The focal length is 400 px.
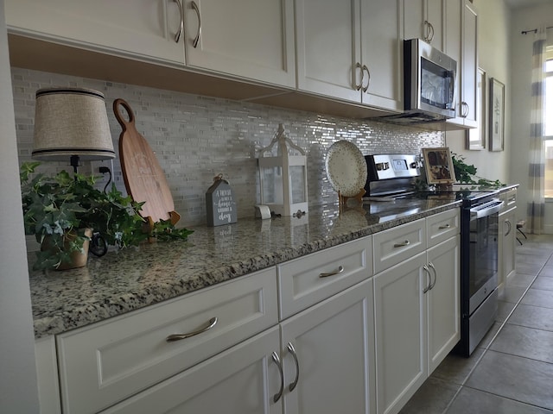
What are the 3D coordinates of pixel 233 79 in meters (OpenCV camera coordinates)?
(-0.14, -0.43, 1.32)

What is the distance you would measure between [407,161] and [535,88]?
13.2 ft

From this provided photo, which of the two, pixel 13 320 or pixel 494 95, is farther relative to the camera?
pixel 494 95

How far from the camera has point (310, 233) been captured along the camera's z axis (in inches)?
50.2

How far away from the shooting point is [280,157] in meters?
1.73

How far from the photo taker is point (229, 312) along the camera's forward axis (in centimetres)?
88

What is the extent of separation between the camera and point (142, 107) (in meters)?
1.40

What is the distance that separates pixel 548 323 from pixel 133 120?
2826 millimetres

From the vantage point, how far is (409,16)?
7.55 feet

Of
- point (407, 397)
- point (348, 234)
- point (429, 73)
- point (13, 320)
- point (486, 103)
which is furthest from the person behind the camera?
point (486, 103)

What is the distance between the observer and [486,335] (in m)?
2.49

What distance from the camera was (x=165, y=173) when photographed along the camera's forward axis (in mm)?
1473

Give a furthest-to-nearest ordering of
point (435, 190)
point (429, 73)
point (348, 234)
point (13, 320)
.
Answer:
point (435, 190) → point (429, 73) → point (348, 234) → point (13, 320)

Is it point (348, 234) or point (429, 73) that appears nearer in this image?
point (348, 234)

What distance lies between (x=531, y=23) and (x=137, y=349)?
671 centimetres

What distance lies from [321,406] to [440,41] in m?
2.48

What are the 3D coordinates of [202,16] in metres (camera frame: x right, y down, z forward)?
(-0.22, -0.57, 1.19)

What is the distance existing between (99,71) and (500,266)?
3.06 meters

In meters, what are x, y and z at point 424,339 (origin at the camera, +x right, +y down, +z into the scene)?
(0.67, 0.60, 1.80)

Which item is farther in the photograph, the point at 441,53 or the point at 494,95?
the point at 494,95

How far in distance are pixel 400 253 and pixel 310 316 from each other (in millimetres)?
641

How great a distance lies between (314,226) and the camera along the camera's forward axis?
4.68 feet

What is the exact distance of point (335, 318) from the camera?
48.5 inches
